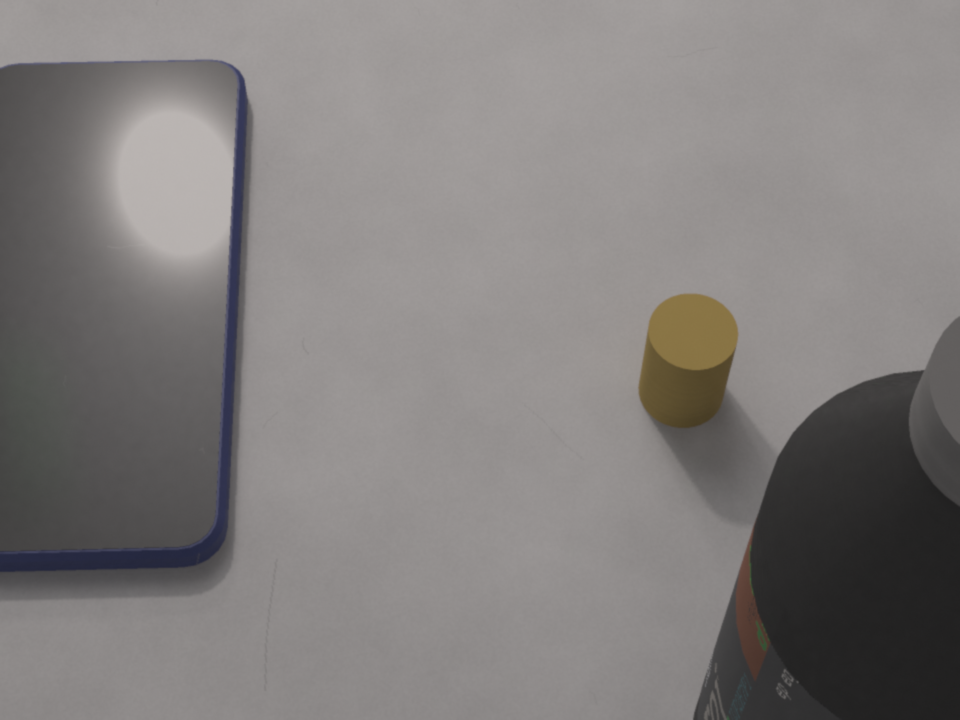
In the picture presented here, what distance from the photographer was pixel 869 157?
461 millimetres

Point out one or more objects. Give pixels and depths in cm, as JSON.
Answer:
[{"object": "cap", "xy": [687, 360], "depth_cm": 39.8}]

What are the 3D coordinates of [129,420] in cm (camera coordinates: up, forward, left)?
(-1.4, 41.1, 8.1)

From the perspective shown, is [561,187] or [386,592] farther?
[561,187]

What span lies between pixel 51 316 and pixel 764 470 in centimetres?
17.3

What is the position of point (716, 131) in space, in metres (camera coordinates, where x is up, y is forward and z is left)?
(0.060, 0.465, -0.062)

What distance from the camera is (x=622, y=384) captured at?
426 millimetres

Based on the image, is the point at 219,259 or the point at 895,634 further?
the point at 219,259

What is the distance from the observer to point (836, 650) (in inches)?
10.78

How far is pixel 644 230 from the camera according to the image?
449mm

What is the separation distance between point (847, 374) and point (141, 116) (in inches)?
7.44

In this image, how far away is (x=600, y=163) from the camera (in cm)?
46.0

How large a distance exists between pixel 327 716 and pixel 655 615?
7.6 cm

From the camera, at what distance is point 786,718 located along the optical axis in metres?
0.303

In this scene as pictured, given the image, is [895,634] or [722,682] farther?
[722,682]

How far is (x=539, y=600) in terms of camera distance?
1.304 feet

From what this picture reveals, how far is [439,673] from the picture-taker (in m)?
0.389

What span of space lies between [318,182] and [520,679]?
0.468 feet
